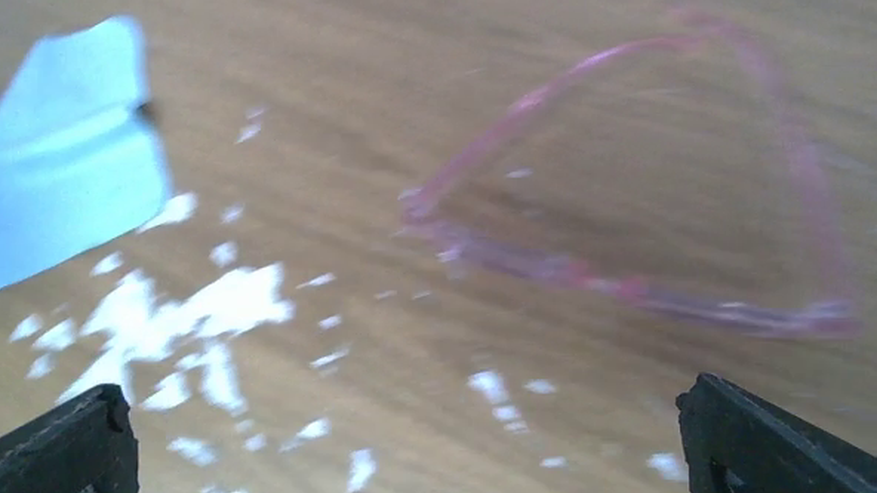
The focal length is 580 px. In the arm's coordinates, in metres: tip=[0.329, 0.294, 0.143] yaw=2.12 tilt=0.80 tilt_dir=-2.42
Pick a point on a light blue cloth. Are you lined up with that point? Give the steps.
Light blue cloth: pixel (62, 172)
Spot straight below the gripper: (470, 412)
Error right in the picture ≈ -0.189 m
Error up in the picture ≈ 0.110 m
Picture right, in the arm's axes = (cos(yaw), sin(yaw)) = (cos(2.12), sin(2.12)) = (-0.522, 0.853)
Picture up, in the arm's axes = (-sin(yaw), cos(yaw)) = (-0.853, -0.522)
Move = error right × picture right + error up × picture up = -0.189 × (-0.522, 0.853) + 0.110 × (-0.853, -0.522) = (0.005, -0.219) m
Goal = tip + move = (0.329, 0.294) + (0.005, -0.219) = (0.334, 0.075) m
Length of the move = √(0.005² + (-0.219)²) = 0.219 m
Lined up (within 0.02 m)? 0.219 ≥ 0.02, so no
